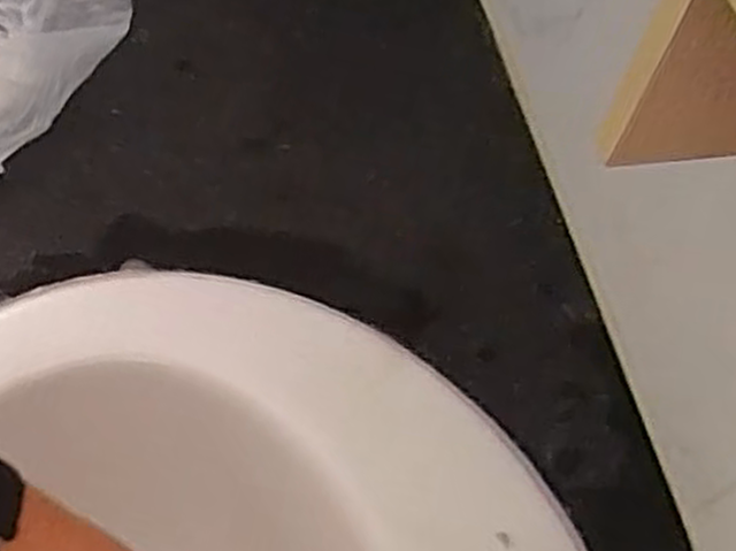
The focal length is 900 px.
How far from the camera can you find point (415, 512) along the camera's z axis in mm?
478

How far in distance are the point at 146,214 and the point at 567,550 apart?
30.2 cm

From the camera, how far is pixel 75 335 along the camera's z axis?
1.631 feet

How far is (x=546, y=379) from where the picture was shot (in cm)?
53.8

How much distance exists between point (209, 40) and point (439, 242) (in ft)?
0.746

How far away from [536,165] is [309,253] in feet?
0.536

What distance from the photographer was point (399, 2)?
692 mm

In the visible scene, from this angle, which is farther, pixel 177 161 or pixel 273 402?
pixel 177 161

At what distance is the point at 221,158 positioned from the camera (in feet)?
1.906

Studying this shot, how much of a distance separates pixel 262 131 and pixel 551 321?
0.218 m

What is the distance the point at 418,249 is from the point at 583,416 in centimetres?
13.4

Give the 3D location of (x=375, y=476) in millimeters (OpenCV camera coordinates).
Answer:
(3, 102, 482)

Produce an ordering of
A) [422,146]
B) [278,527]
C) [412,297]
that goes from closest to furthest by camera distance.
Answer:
[278,527] < [412,297] < [422,146]

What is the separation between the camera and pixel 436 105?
62.8 centimetres

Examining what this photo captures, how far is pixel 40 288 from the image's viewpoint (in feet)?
1.678

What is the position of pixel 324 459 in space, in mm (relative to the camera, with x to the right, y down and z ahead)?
(-23, 95, 484)

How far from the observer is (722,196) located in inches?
21.51

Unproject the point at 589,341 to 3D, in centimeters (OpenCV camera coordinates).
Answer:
(12.8, 3.7, 55.7)

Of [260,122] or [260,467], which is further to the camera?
[260,122]

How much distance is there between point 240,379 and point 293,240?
105mm

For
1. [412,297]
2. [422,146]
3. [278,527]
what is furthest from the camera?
[422,146]

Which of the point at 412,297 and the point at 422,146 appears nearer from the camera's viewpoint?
the point at 412,297

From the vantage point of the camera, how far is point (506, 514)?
482mm
